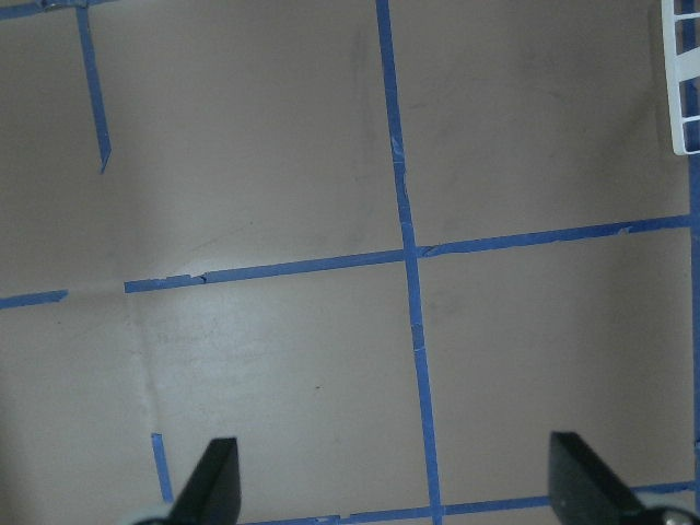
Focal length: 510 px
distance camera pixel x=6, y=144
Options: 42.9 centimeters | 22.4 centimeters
42.9 centimeters
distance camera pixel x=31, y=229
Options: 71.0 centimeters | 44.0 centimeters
44.0 centimeters
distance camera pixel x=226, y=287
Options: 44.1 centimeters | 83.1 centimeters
44.1 centimeters
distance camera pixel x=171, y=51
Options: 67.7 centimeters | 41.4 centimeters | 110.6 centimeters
41.4 centimeters
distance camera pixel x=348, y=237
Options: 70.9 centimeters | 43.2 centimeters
43.2 centimeters
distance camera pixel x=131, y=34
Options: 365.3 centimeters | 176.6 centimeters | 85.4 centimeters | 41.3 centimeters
41.3 centimeters
